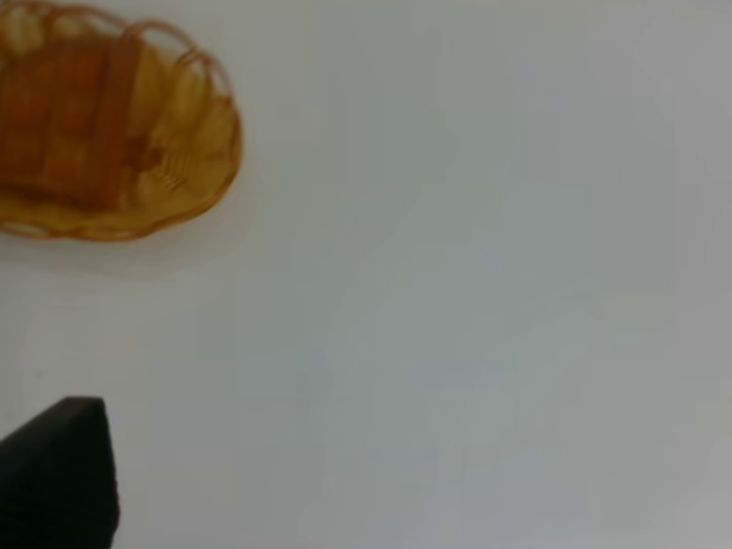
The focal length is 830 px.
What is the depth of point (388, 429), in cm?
41.0
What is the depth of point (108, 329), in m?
0.396
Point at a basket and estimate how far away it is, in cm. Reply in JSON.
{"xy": [198, 138], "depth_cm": 39.4}
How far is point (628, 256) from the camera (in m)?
0.450
